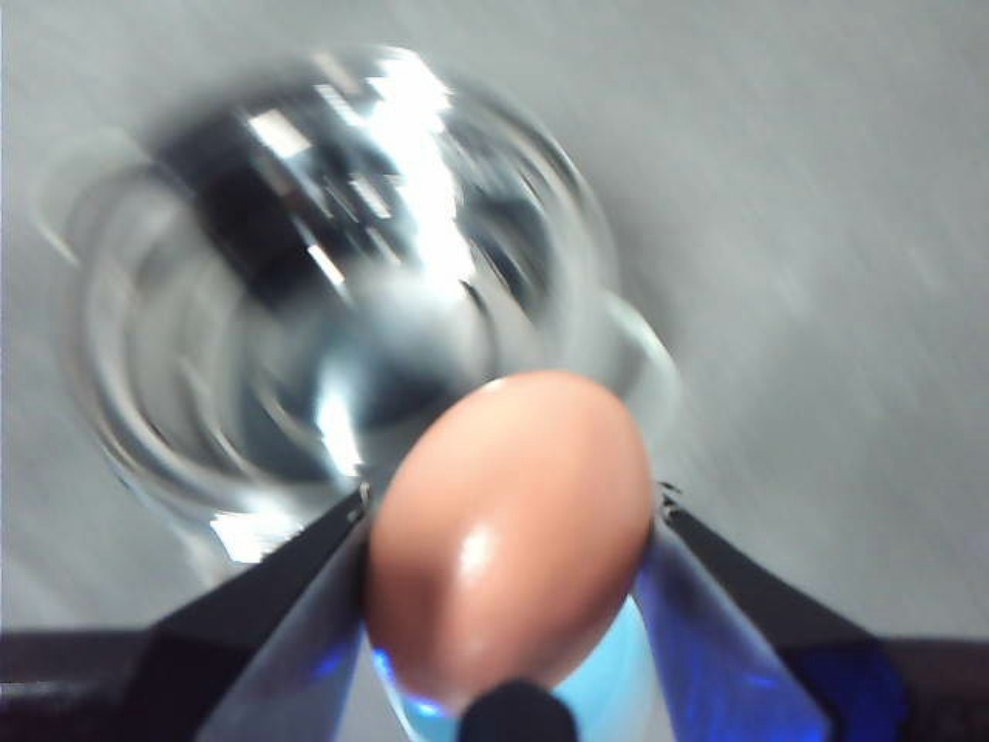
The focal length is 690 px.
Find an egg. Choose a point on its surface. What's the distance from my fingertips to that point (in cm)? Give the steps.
Where the fingertips would meet: at (506, 503), depth ≈ 13.4 cm
Egg: at (510, 532), depth ≈ 9.6 cm
Forward = object depth − fingertip depth = 9.6 − 13.4 = -3.8 cm
Right of the fingertips ≈ 0.1 cm
Down from the fingertips ≈ -0.3 cm
Straight-line distance = √(forward² + right² + down²) = √((-3.8)² + 0.1² + (-0.3)²) = 3.8 cm
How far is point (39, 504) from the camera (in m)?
0.404
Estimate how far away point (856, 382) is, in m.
0.424
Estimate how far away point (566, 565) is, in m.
0.097
